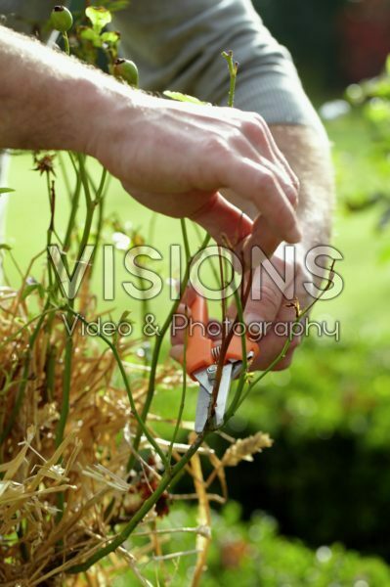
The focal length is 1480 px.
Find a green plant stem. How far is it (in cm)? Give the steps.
Location: (156, 362)
Opposite edges: (127, 470), (207, 235)
Span in pixels = sqrt((207 - 127)^2 + (470 - 235)^2) = 248 px
Actual span: about 22.5 cm
Distance from the camera = focal length * actual span / span in pixels = 1480 * 22.5 / 248 = 134.3 cm
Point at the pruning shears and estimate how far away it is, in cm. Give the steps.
Location: (209, 364)
Opposite edges: (203, 297), (216, 427)
Span in pixels = sqrt((216 - 203)^2 + (427 - 297)^2) = 131 px
Actual span: about 12.0 cm
Distance from the camera = focal length * actual span / span in pixels = 1480 * 12.0 / 131 = 135.6 cm
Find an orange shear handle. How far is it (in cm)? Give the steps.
Location: (198, 338)
Opposite edges: (197, 370), (199, 295)
Span in pixels = sqrt((199 - 197)^2 + (370 - 295)^2) = 75 px
Actual span: about 7.0 cm
Distance from the camera = focal length * actual span / span in pixels = 1480 * 7.0 / 75 = 138.1 cm
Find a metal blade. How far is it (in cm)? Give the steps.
Location: (223, 393)
Opposite edges: (217, 425), (229, 363)
Span in pixels = sqrt((229 - 217)^2 + (425 - 363)^2) = 63 px
Actual span: about 5.6 cm
Distance from the camera = focal length * actual span / span in pixels = 1480 * 5.6 / 63 = 131.6 cm
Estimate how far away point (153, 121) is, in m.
1.187
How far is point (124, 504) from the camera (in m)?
1.442
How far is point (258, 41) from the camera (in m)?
1.803
